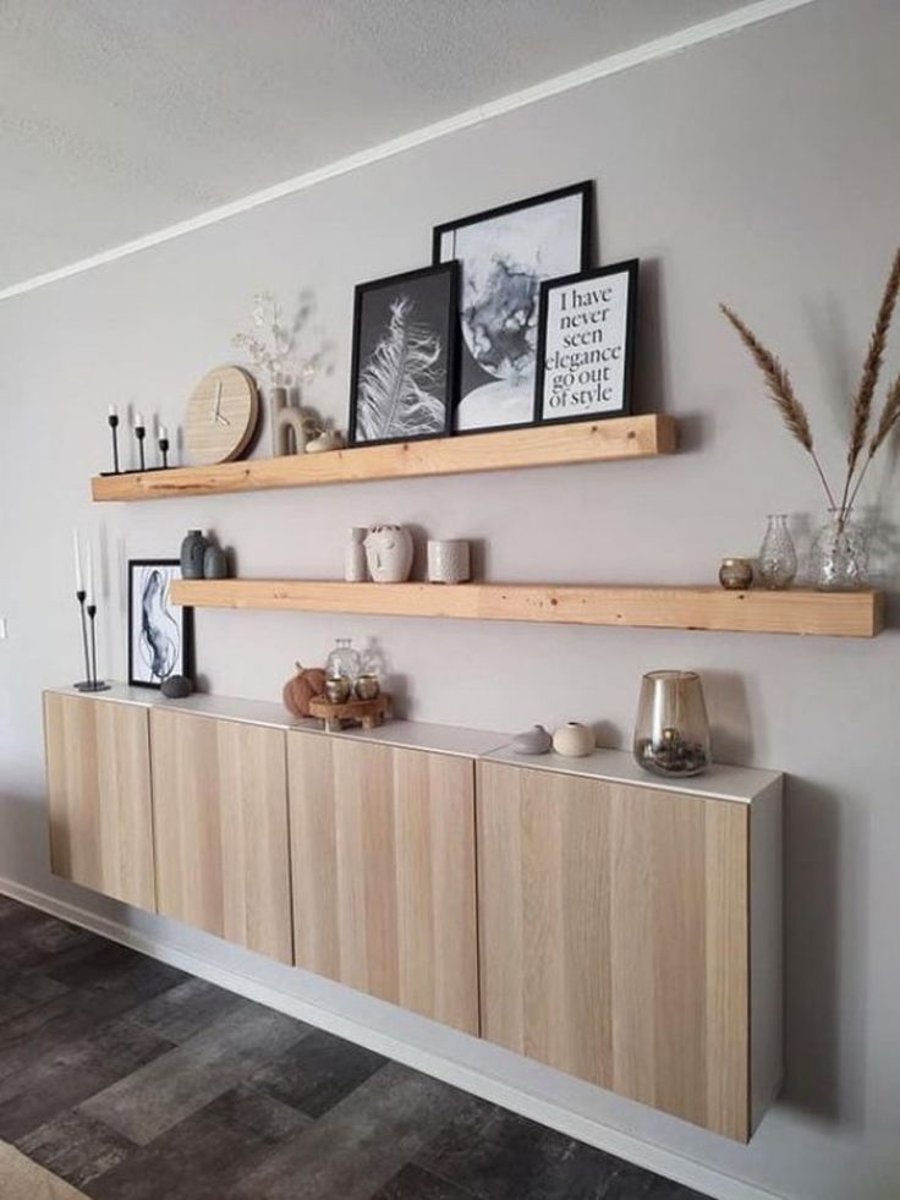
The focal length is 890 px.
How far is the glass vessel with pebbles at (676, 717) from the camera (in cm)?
185.9
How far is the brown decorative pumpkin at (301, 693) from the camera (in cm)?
249.4
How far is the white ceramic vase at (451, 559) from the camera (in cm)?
224.2
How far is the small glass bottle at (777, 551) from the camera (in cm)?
178.3
